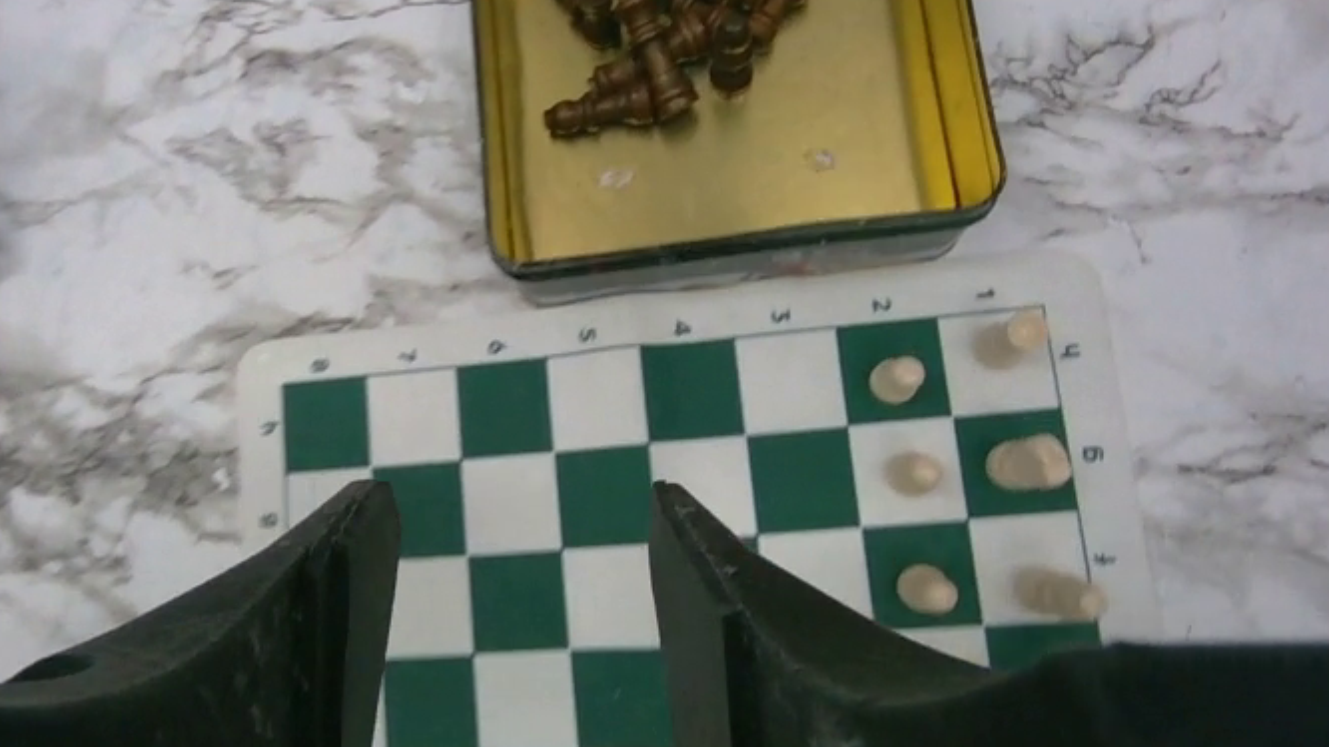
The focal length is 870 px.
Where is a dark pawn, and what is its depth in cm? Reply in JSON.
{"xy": [735, 50], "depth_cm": 32.6}
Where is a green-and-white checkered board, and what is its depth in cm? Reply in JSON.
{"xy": [517, 416], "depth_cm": 34.0}
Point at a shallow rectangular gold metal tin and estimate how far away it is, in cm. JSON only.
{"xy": [853, 154], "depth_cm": 33.2}
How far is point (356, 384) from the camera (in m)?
0.353
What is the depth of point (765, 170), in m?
0.336
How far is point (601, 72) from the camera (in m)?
0.338
